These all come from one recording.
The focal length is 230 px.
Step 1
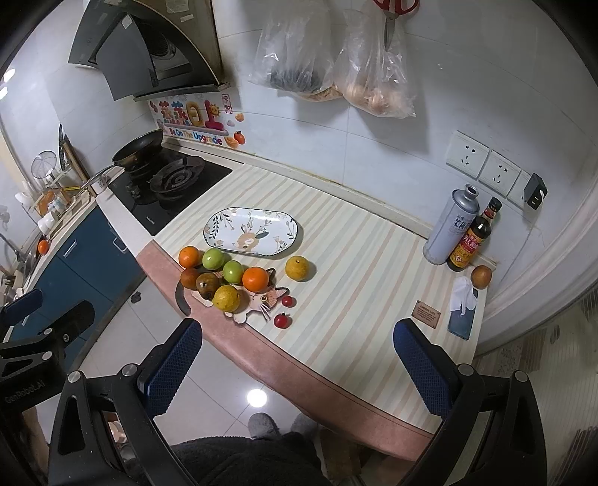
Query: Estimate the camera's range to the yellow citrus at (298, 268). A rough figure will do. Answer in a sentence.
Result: The camera sees the yellow citrus at (298, 268) at a depth of 529 mm.
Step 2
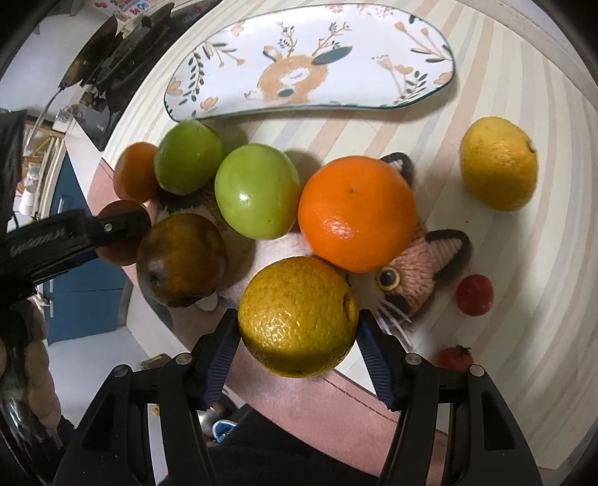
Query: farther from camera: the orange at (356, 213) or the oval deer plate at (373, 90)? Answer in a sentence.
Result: In this photo, of the orange at (356, 213) and the oval deer plate at (373, 90), the more distant one is the oval deer plate.
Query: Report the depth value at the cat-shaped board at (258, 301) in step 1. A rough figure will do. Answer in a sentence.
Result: The z-distance from the camera to the cat-shaped board at (258, 301) in step 1 is 539 mm.
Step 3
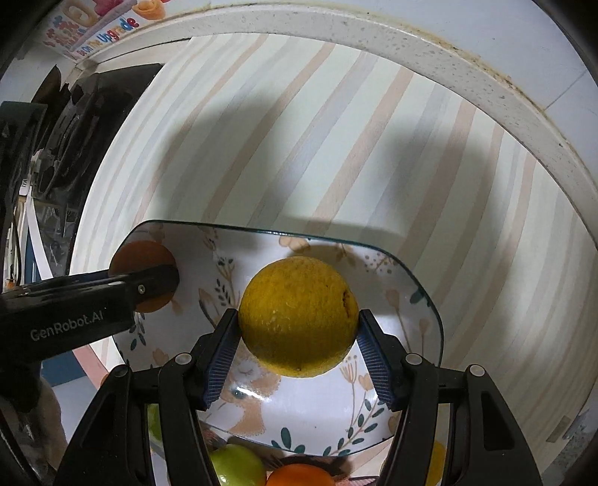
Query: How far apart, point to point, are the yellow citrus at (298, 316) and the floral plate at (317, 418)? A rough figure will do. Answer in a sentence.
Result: The 3D distance between the yellow citrus at (298, 316) and the floral plate at (317, 418) comes to 114 mm.
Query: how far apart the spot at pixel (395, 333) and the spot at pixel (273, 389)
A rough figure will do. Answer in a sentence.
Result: As the crow flies, the spot at pixel (395, 333) to the spot at pixel (273, 389) is 99 mm.
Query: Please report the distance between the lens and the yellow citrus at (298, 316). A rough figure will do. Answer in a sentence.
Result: The image puts the yellow citrus at (298, 316) at a depth of 90 mm.
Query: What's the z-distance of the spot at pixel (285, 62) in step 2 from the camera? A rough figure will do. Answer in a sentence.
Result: The spot at pixel (285, 62) in step 2 appears at a camera distance of 157 mm.
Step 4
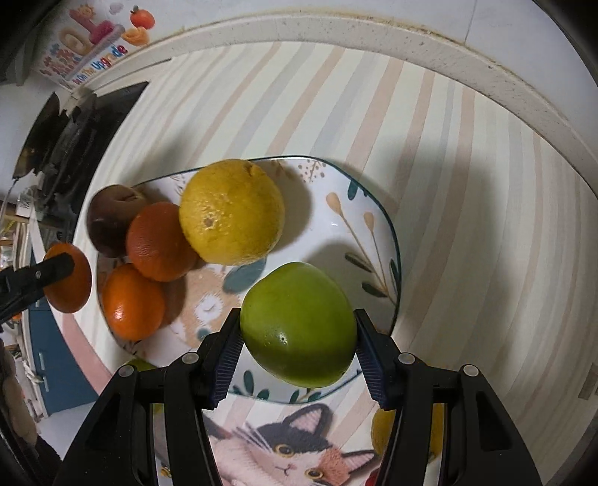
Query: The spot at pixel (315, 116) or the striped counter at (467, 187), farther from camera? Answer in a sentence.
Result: Comparing the striped counter at (467, 187) and the spot at pixel (315, 116), the more distant object is the spot at pixel (315, 116).
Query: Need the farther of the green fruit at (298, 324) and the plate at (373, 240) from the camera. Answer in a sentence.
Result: Looking at the green fruit at (298, 324) and the plate at (373, 240), the one further back is the plate.
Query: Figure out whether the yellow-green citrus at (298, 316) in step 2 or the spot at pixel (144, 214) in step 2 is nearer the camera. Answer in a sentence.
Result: Of the spot at pixel (144, 214) in step 2 and the yellow-green citrus at (298, 316) in step 2, nearest the camera position is the yellow-green citrus at (298, 316) in step 2.
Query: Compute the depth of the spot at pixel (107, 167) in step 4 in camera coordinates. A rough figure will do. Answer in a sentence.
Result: The spot at pixel (107, 167) in step 4 lies at roughly 240 mm from the camera.
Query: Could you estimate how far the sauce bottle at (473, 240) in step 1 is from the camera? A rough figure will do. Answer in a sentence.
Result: The distance from the camera to the sauce bottle at (473, 240) in step 1 is 448 mm.
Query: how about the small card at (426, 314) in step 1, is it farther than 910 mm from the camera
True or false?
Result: false
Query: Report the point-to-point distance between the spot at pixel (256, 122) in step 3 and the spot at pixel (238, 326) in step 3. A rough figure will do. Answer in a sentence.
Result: The estimated distance from the spot at pixel (238, 326) in step 3 to the spot at pixel (256, 122) in step 3 is 159 mm.
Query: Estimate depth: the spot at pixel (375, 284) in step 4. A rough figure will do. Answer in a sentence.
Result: The distance from the camera to the spot at pixel (375, 284) in step 4 is 128 mm.
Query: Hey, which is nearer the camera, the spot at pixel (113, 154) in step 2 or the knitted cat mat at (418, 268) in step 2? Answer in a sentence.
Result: In the comparison between the spot at pixel (113, 154) in step 2 and the knitted cat mat at (418, 268) in step 2, the closer to the camera is the knitted cat mat at (418, 268) in step 2.
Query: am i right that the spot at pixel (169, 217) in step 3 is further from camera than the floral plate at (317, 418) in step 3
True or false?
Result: true
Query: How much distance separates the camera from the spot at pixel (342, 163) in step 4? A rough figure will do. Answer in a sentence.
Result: The spot at pixel (342, 163) in step 4 lies at roughly 162 mm from the camera.
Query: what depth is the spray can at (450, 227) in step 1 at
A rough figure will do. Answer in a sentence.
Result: The camera sees the spray can at (450, 227) in step 1 at a depth of 458 mm.
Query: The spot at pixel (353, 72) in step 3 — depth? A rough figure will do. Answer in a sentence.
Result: Looking through the camera, the spot at pixel (353, 72) in step 3 is about 153 mm away.
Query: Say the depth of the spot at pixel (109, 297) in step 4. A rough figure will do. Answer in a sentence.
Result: The depth of the spot at pixel (109, 297) in step 4 is 131 mm.
